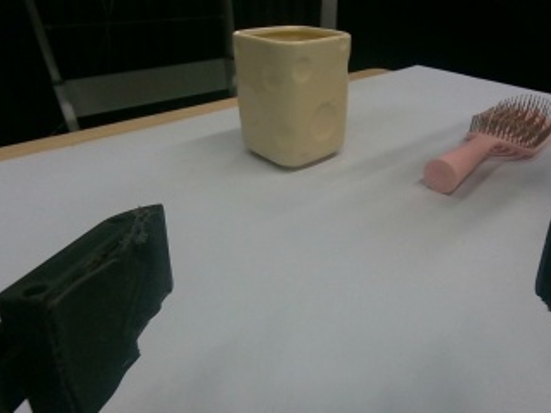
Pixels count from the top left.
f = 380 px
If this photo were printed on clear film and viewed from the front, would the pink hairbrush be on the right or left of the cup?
right
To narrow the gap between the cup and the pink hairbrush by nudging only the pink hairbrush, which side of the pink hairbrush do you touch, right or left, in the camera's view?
right
